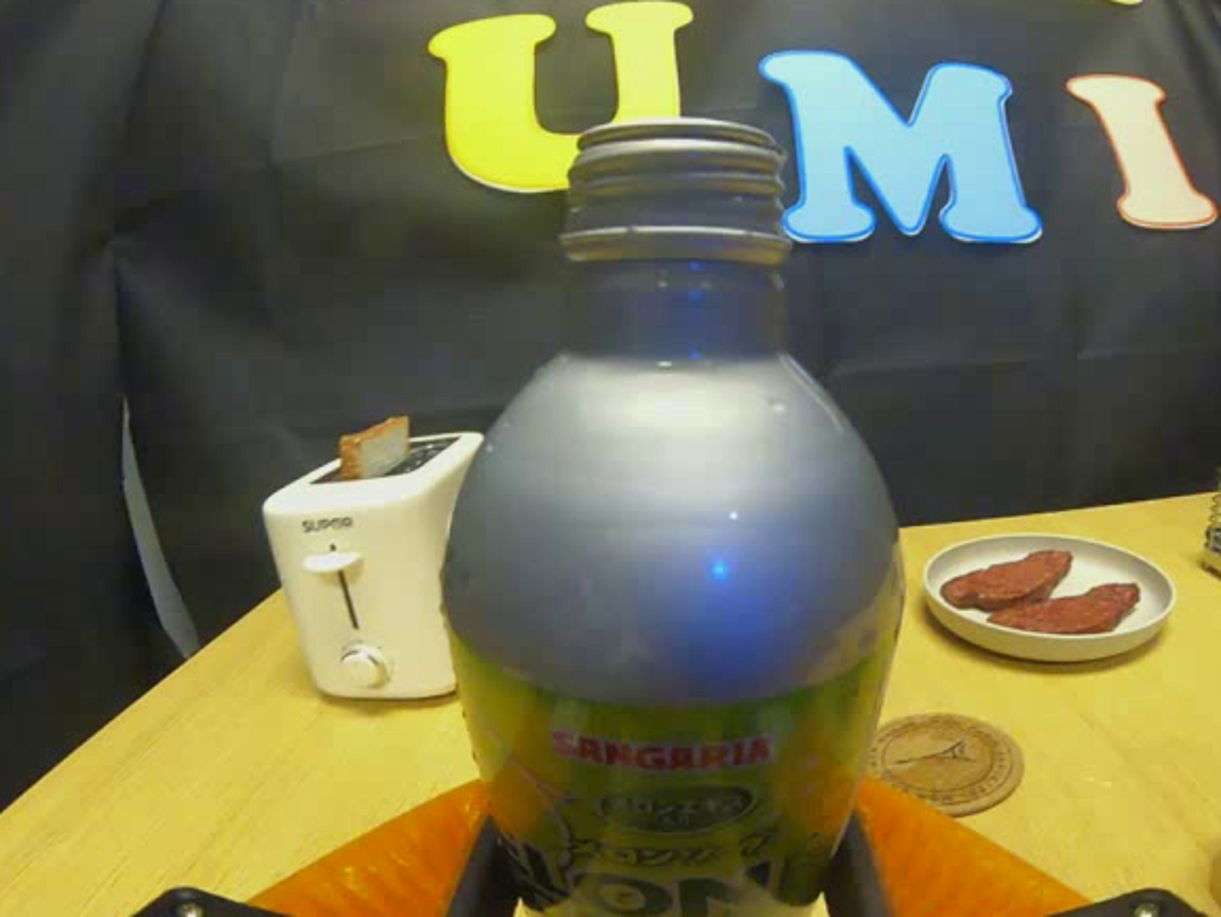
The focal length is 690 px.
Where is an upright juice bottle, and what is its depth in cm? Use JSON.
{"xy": [670, 605], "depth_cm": 7.3}
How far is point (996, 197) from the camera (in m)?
0.722
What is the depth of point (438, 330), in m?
0.735
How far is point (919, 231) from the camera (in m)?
0.731
